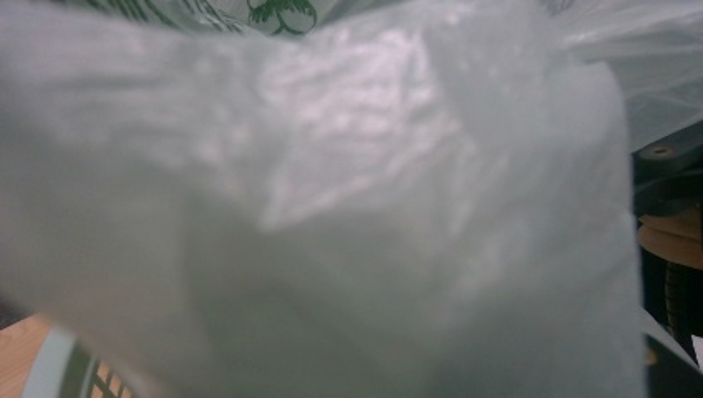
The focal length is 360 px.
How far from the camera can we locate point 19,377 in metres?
0.355

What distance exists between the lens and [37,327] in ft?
1.301
